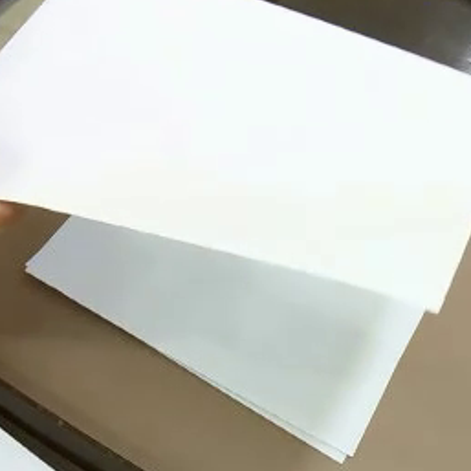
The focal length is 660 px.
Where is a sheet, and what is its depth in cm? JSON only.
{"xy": [297, 345], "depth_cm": 51.6}
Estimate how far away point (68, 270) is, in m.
0.523
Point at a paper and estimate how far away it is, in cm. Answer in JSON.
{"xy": [160, 103], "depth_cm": 38.0}
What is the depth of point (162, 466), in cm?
46.5
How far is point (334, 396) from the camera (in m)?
0.502
